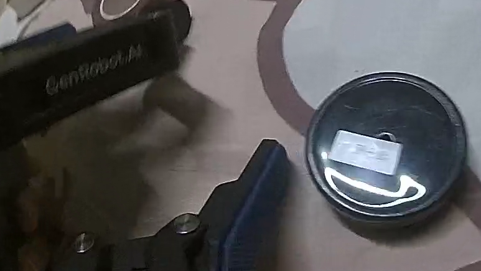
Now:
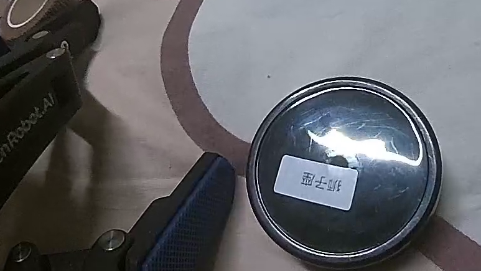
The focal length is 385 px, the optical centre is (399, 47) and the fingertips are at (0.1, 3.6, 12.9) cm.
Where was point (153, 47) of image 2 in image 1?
[249, 42]
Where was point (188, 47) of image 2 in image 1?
[283, 43]
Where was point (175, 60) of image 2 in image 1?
[271, 54]
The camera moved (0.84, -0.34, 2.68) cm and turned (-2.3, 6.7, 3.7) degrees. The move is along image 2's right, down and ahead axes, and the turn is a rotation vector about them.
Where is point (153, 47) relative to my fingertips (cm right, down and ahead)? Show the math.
Same point in image 1: (249, 42)
Lens distortion: too large to triangulate
Depth ≈ 12.0 cm
Right of the camera ≈ -9.0 cm
Down from the camera ≈ 0.0 cm
Offset = (right, down, depth) - fingertips = (-9.0, 0.0, 12.0) - (0.1, 3.6, 12.9) = (-9.1, -3.6, -0.9) cm
Between the fingers? no
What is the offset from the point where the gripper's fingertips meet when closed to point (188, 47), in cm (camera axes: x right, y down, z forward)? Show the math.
Same point in image 1: (283, 43)
Lens distortion: too large to triangulate
Depth ≈ 12.0 cm
Right of the camera ≈ -7.3 cm
Down from the camera ≈ 0.0 cm
Offset = (right, down, depth) - fingertips = (-7.3, 0.0, 12.0) - (0.1, 3.6, 12.9) = (-7.4, -3.6, -0.9) cm
Between the fingers? no
